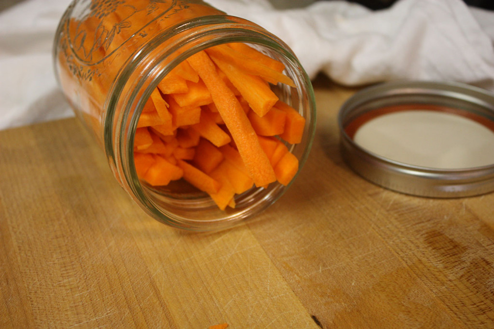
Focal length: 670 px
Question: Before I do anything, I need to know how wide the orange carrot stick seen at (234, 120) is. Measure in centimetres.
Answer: About 0.8 centimetres.

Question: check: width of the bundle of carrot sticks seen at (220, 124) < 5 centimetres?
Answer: Nope.

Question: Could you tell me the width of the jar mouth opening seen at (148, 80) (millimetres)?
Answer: About 82 millimetres.

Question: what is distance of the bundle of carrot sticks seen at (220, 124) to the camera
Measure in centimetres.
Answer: About 27.6 centimetres.

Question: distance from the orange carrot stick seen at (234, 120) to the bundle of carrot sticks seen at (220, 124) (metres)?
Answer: About 0.026 metres.

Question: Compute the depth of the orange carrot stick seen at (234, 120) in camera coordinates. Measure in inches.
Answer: About 9.9 inches.

